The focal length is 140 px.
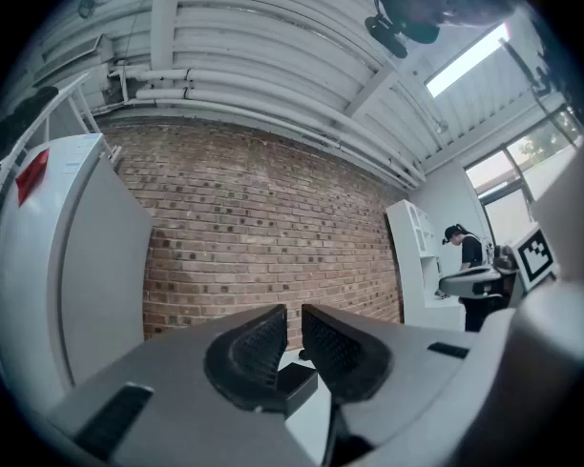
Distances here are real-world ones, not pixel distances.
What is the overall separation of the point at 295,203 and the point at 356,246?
67.1 centimetres

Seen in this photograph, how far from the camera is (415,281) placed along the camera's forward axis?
114.6cm

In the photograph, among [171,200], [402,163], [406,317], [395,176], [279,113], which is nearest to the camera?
[171,200]

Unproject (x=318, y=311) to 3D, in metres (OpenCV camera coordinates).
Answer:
(0.019, 0.058, 0.098)

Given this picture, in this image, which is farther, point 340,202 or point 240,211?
point 340,202

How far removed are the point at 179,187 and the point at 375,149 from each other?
6.707 feet

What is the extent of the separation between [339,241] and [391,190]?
1.652 metres

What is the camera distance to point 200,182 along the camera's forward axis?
833 millimetres

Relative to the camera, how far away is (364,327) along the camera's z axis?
0.207 feet

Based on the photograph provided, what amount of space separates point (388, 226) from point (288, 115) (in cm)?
164.1

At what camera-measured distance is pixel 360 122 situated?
1425mm

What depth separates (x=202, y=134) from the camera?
3.071ft

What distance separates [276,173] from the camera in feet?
3.630

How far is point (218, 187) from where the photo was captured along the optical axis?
0.875 m

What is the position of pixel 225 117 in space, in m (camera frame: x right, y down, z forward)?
(-0.637, -1.115, 1.077)

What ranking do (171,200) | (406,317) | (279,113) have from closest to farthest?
1. (171,200)
2. (279,113)
3. (406,317)

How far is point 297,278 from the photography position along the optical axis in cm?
91.5

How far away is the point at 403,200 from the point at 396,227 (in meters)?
0.313

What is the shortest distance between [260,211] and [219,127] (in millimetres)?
914

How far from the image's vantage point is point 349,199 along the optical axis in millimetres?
1394

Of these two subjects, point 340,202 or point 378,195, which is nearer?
point 340,202

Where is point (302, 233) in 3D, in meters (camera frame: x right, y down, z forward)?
(0.073, 0.004, 1.032)
